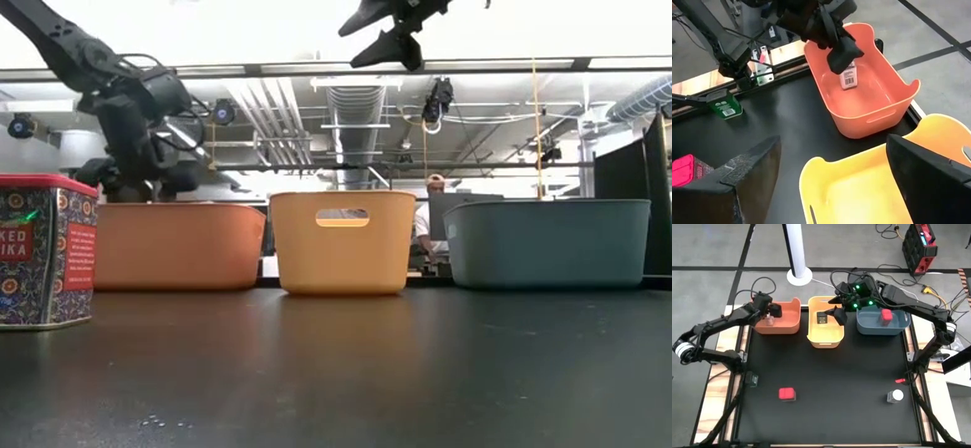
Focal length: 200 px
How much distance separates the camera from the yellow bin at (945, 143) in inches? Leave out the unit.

14

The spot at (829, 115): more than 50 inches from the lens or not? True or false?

false

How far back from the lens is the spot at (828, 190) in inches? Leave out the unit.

16

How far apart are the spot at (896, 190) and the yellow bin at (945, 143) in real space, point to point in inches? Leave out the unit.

5

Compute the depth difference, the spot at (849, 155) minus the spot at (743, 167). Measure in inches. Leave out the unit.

15

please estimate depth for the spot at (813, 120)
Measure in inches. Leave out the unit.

21

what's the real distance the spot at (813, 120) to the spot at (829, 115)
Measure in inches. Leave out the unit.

2

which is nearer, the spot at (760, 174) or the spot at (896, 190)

spot at (760, 174)

